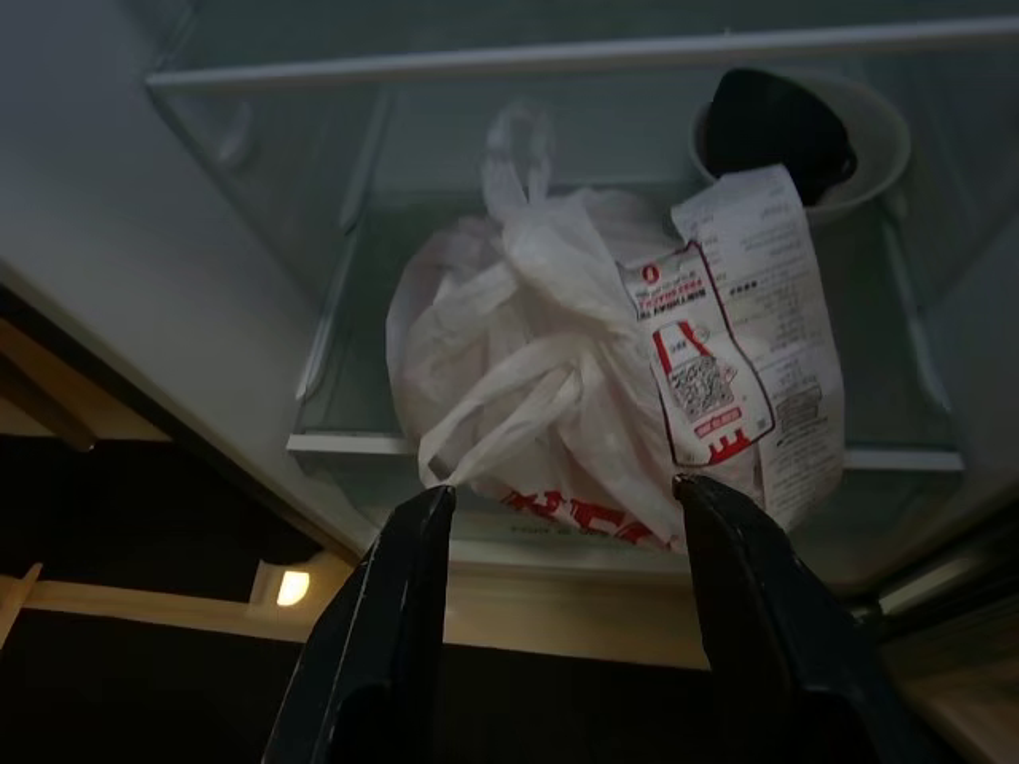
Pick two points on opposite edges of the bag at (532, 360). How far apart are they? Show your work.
Physical span ≈ 23.1 cm
Edge pixels: (527, 105), (536, 512)
Apparent span = √((536 − 527)² + (512 − 105)²) = 407 px
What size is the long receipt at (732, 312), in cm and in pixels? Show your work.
Physical span ≈ 17.9 cm
Edge pixels: (699, 194), (791, 523)
Apparent span = √((791 − 699)² + (523 − 194)²) = 342 px
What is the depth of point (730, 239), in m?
0.30
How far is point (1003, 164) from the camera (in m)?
0.36
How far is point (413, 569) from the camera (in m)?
0.08
